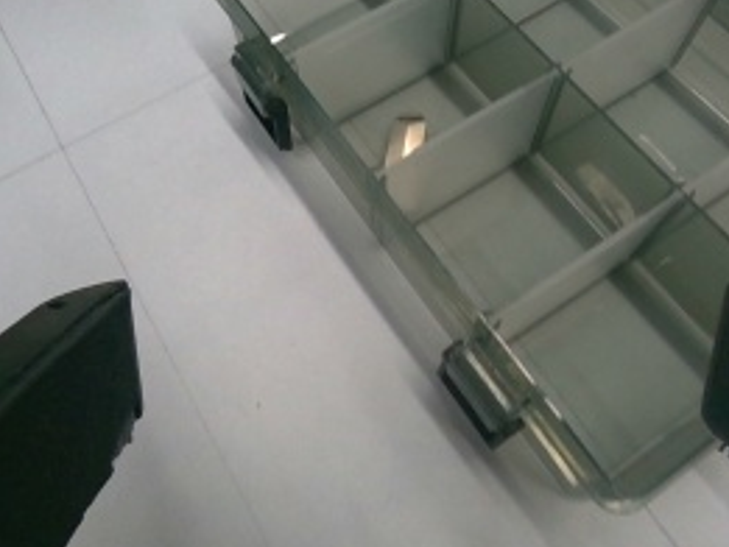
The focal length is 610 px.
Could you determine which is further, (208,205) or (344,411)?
(208,205)

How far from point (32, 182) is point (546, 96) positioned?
17.6cm

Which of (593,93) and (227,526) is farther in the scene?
(593,93)

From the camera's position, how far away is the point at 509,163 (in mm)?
204

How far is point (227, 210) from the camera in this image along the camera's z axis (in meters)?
0.21

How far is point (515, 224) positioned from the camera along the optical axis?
0.20m

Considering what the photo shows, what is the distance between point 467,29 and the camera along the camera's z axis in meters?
0.20

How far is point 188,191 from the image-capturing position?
0.688ft

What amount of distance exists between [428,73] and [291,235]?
8.0cm

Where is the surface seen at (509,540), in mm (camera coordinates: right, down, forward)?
(39, 72, 163)

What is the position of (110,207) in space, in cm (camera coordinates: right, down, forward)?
(-8.7, -2.3, 20.9)

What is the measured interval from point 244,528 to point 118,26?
0.639 ft

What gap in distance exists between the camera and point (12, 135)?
0.22 meters

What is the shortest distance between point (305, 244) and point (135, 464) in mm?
84

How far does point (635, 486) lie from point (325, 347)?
0.09 metres

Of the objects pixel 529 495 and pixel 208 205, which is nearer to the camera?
pixel 529 495

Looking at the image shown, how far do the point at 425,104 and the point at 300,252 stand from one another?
0.07 metres

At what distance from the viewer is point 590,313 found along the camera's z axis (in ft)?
0.61

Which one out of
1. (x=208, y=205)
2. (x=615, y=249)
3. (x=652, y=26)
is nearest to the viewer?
(x=615, y=249)

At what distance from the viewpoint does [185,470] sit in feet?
0.57

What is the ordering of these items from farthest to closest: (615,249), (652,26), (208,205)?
(208,205) > (652,26) > (615,249)

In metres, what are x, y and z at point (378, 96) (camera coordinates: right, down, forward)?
(0.005, -0.063, 0.216)

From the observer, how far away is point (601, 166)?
0.588 feet
